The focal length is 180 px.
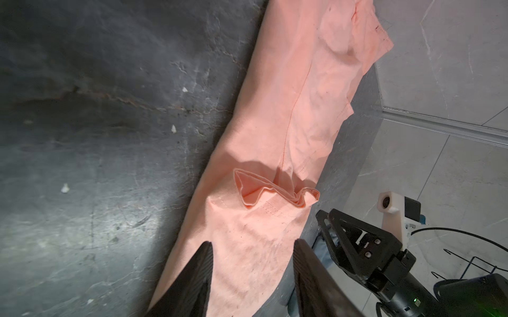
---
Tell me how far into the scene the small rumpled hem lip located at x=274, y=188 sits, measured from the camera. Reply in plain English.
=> Seen from the camera, the small rumpled hem lip located at x=274, y=188 lies at a depth of 16.6 cm.
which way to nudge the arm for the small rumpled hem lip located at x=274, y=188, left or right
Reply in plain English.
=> The small rumpled hem lip located at x=274, y=188 lies to the gripper's right.
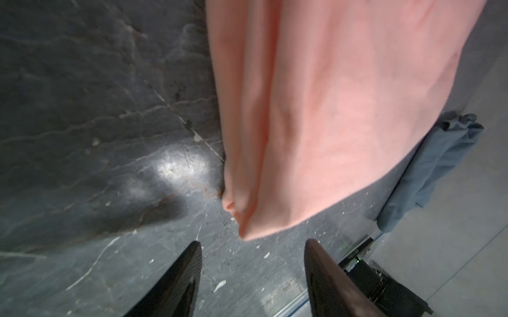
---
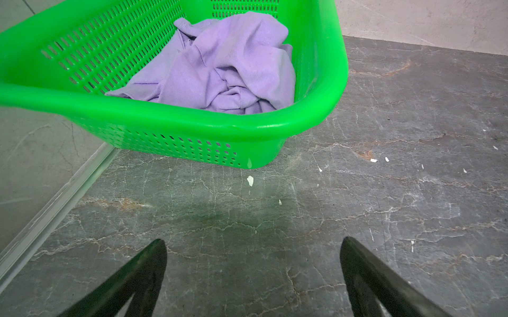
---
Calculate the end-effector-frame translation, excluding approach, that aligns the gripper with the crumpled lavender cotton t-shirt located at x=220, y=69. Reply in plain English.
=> Relative to where the gripper currently aims, the crumpled lavender cotton t-shirt located at x=220, y=69 lies 3.4 cm to the left and 7.6 cm up.
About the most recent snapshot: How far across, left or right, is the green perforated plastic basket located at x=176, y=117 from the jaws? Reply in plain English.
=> The side-to-side move that centers the gripper on the green perforated plastic basket located at x=176, y=117 is 3.7 cm to the left.
